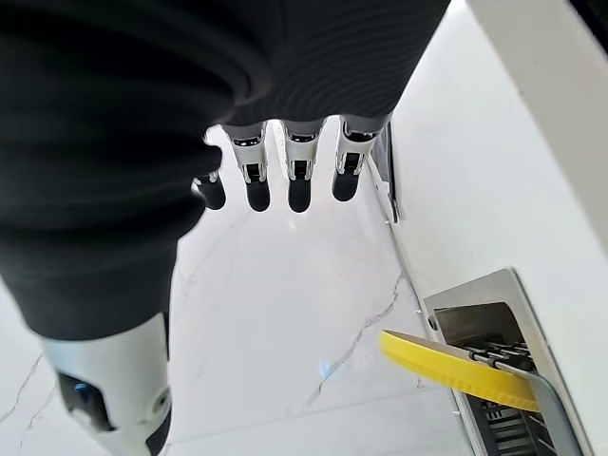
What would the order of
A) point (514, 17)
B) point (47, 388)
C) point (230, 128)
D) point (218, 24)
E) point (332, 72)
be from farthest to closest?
point (47, 388), point (514, 17), point (230, 128), point (332, 72), point (218, 24)

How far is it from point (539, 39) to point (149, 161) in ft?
0.71

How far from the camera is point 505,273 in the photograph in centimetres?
19.7

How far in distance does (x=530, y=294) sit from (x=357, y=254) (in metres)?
0.55

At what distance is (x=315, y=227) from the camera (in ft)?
2.52

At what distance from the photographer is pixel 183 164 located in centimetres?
6.1

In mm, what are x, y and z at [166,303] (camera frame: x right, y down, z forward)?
(-30, 14, 73)

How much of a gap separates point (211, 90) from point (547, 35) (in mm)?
200

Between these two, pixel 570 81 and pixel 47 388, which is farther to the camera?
pixel 47 388

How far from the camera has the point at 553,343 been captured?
157 millimetres

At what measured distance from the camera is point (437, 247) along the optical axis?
1.231 feet

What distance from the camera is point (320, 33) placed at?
6.6cm

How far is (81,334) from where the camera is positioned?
2.35 inches

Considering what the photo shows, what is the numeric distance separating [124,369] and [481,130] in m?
0.22

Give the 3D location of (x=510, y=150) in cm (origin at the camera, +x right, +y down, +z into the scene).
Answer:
(12.7, -5.4, 17.3)

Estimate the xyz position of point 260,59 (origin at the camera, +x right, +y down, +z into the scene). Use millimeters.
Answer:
(-6, -40, 65)

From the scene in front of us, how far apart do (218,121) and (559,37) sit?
0.640ft

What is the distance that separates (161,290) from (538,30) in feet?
0.75

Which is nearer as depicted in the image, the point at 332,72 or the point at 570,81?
the point at 332,72

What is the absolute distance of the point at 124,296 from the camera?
0.197 feet

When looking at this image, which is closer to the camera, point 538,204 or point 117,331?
point 117,331

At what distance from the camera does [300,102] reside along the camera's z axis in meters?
0.09

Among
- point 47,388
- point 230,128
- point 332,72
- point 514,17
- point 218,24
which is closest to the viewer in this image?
point 218,24
